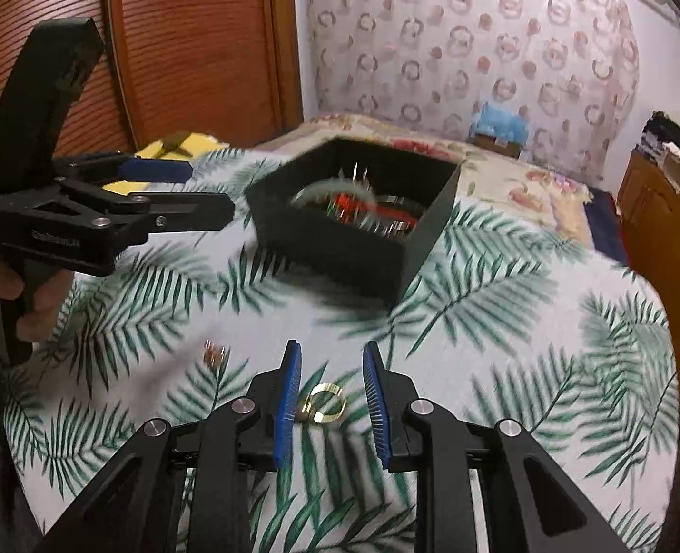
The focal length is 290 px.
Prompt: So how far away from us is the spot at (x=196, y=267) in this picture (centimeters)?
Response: Around 22.8 centimeters

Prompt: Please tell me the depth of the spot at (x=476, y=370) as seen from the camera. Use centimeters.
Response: Around 15.5 centimeters

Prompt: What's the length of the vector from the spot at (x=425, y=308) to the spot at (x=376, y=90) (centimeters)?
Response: Around 209.9 centimeters

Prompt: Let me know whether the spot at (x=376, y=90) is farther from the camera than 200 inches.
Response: No

